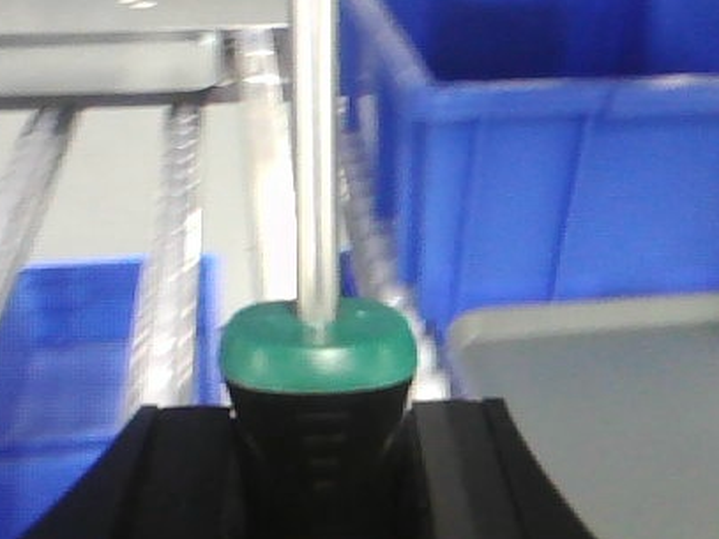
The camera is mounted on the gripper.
Is pixel (182, 68) less than 220 cm from the camera? Write 1 for yes and 0 for no.
1
Estimate depth: pixel (513, 29). In cm, please.
96.3 cm.
Distance of pixel (467, 99) from the lens? In cm, please.
50.7 cm.
Camera distance of pixel (557, 317)? In cm, please.
59.2 cm.
